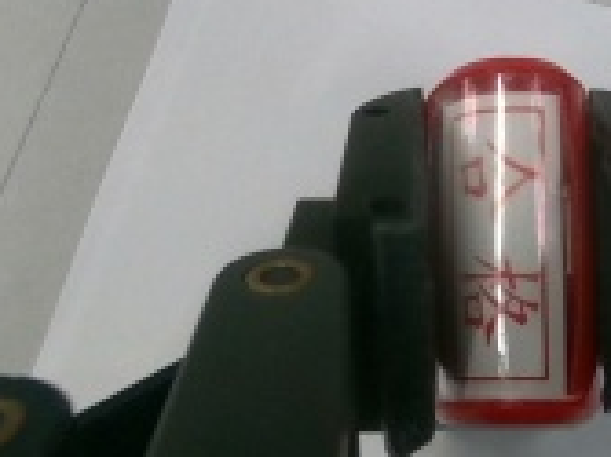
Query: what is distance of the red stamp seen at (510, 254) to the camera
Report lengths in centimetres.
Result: The camera is 9.8 centimetres from the red stamp seen at (510, 254).
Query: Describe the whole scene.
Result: A dark gripper has a small red cylindrical object with a clear cover between its jaws. A white label with red Chinese characters shows through the cover. Behind it are a plain white surface and a strip of grey surface on the left.
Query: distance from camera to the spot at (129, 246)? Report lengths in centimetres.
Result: Depth: 14.4 centimetres.
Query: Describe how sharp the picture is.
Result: Slightly blurry and low resolution.
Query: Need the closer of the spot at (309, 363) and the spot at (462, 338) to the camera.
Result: It looks like the spot at (309, 363) is nearer.
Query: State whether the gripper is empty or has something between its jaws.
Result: The gripper has an object between its jaws.
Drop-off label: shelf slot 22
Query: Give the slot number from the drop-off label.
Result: Slot 22
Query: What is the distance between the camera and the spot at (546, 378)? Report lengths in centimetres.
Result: The depth is 9.5 centimetres.
